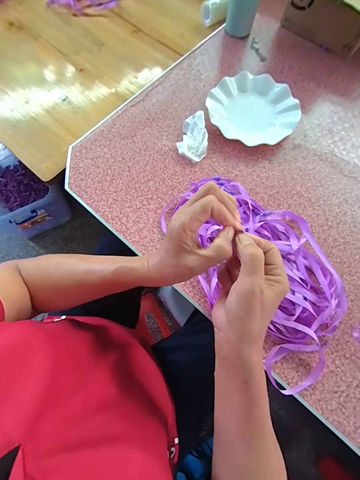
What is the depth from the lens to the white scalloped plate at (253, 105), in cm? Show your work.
Edge pixels: (205, 105), (300, 106)
Actual span parallel to the image plane ≈ 20.6 cm
Apparent span = √((300 - 205)² + (106 - 105)²) = 95 px
Focal length ≈ 220 px
Distance from the camera = focal length · actual span / apparent span = 220 · 20.6 / 95 = 47.7 cm
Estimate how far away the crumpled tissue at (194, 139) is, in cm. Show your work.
Edge pixels: (197, 111), (197, 162)
Actual span parallel to the image plane ≈ 10.3 cm
Apparent span = 162 - 111 = 51 px
Distance from the camera = focal length · actual span / apparent span = 220 · 10.3 / 51 = 44.4 cm
